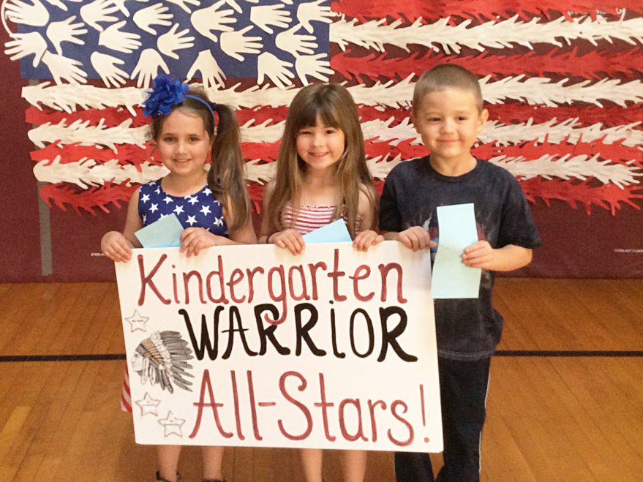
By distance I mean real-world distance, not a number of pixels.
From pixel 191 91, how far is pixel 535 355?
5.22 feet

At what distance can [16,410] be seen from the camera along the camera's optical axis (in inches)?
88.4

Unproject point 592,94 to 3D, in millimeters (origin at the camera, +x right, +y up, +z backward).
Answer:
(1173, 632, -3238)

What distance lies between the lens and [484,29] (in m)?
3.17

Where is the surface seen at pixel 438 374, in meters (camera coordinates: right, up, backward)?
(0.25, -0.29, -1.59)

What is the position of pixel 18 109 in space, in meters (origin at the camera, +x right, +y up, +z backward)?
(-1.33, 0.58, -3.24)

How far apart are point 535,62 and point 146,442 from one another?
2.36 metres

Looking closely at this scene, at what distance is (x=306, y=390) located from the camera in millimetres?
1625

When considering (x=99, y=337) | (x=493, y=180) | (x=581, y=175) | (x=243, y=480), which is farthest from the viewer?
(x=581, y=175)

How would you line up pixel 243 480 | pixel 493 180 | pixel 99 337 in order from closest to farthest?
pixel 493 180
pixel 243 480
pixel 99 337

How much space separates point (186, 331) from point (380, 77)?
1.94 metres

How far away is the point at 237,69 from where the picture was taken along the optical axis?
320 cm

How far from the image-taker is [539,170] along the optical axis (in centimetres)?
332

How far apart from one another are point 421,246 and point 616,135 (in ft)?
6.97

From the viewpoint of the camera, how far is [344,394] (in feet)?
5.31

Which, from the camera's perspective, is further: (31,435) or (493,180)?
(31,435)

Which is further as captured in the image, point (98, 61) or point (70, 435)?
point (98, 61)

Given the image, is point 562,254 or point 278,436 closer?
point 278,436

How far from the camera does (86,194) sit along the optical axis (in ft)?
10.9

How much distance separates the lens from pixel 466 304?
5.17ft

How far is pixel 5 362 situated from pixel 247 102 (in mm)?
1449

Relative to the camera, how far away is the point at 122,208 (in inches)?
132

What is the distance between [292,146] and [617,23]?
2113mm
